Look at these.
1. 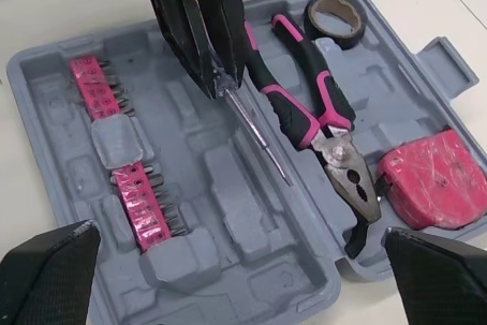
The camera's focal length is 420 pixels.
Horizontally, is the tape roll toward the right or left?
right

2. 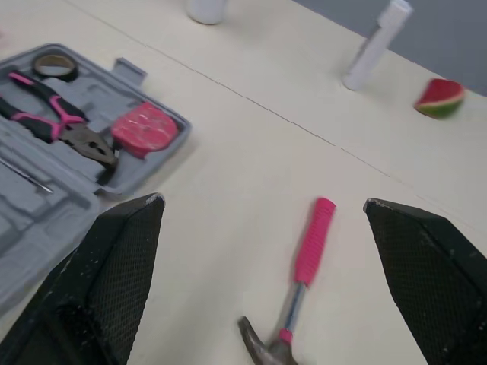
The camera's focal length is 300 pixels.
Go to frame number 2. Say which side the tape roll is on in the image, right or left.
left

